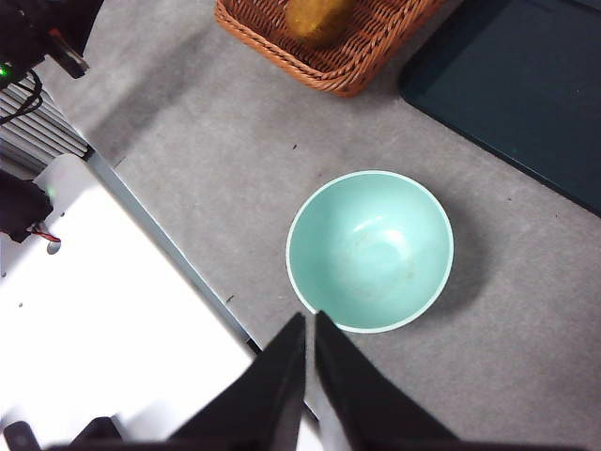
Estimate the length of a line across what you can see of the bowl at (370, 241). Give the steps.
Actual span ≈ 11.8 cm
Edge pixels: (299, 210), (440, 289)
Span in pixels = √((440 − 299)² + (289 − 210)²) = 162 px
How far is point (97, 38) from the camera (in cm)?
57.0
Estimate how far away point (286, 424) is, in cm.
8.5
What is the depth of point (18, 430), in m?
0.386
